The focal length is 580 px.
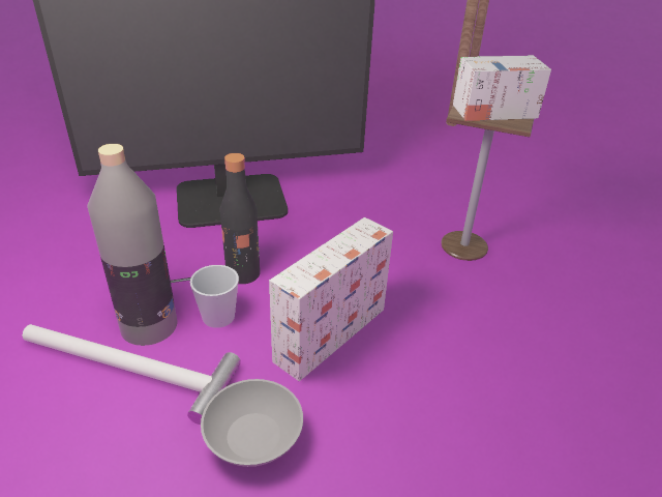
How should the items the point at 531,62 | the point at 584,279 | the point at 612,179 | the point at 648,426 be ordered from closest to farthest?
the point at 648,426, the point at 531,62, the point at 584,279, the point at 612,179

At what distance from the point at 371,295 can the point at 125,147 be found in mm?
551

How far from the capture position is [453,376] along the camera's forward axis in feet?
2.815

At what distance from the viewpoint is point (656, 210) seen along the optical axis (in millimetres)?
1243

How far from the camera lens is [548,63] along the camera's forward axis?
1.962 m

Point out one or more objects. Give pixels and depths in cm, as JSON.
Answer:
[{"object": "box", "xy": [501, 87], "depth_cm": 86.5}, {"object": "cup", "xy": [215, 304], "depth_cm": 88.0}, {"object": "monitor", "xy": [210, 86], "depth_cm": 105.5}, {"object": "bottle", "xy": [131, 251], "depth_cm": 77.8}]

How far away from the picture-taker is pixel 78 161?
1081 millimetres

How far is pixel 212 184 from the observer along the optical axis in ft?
4.087

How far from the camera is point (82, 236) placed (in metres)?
1.100

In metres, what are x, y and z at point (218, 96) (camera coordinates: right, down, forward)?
(-0.208, -0.280, 1.070)

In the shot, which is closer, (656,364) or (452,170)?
(656,364)

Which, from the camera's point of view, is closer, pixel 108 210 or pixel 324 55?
pixel 108 210

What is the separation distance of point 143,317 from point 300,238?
36.5 centimetres

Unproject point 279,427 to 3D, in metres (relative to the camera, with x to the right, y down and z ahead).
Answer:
(-0.068, 0.238, 0.771)

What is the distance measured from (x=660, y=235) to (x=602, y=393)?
48.7 centimetres

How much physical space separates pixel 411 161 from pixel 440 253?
1.178 feet

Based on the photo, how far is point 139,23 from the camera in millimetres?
963

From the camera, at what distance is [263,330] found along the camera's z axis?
0.919m
